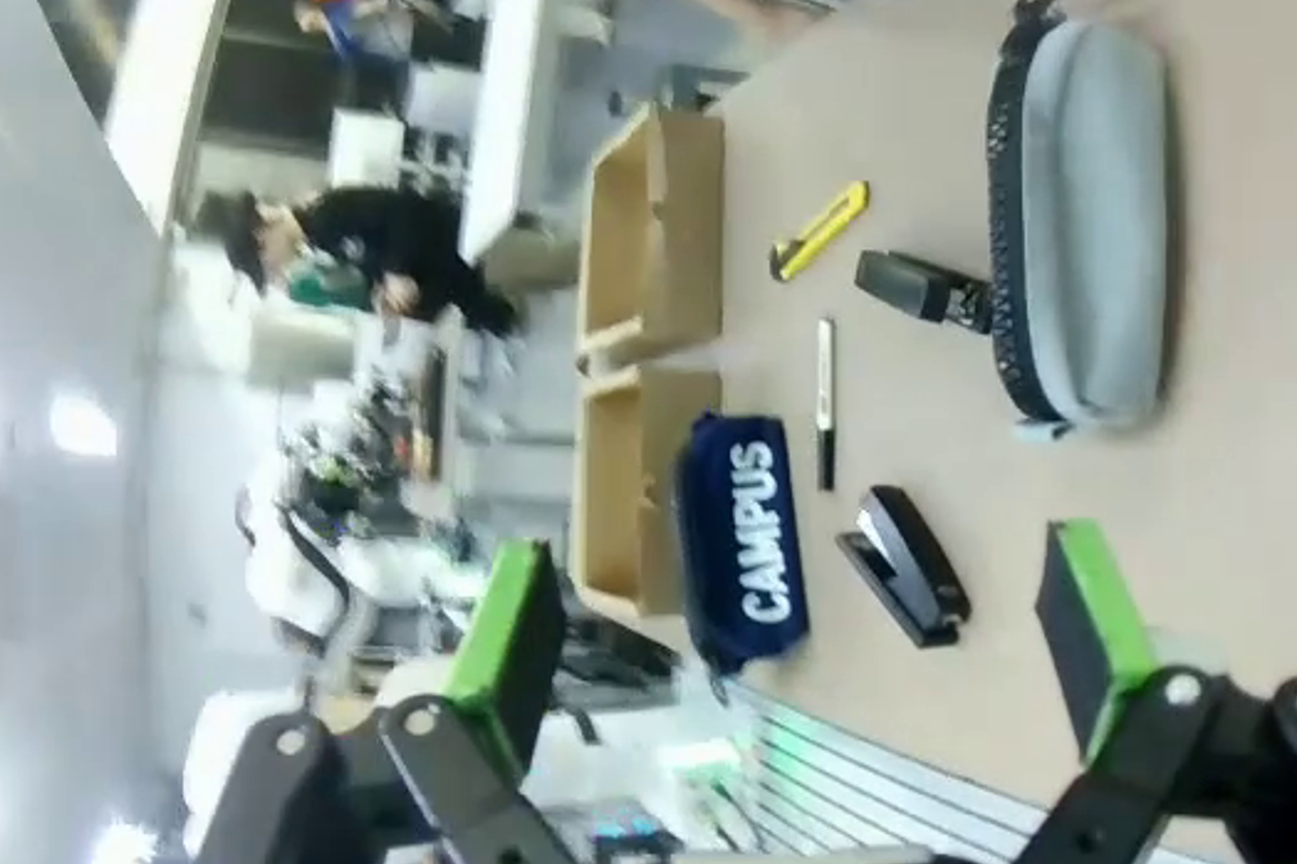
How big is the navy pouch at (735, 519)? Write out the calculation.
Real size ≈ 20.4 cm
Opposite edges: (724, 417), (752, 658)
Apparent size = sqrt((752 - 724)^2 + (658 - 417)^2) = 243 px
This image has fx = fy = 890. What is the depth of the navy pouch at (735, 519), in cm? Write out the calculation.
Distance = focal length * real size / apparent size = 890 * 20.4 / 243 = 74.7 cm
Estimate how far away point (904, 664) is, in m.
0.584
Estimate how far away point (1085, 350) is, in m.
0.414
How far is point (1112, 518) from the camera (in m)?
0.446
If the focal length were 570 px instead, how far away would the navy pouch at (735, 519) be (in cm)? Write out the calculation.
Distance = focal length * real size / apparent size = 570 * 20.4 / 243 = 47.9 cm
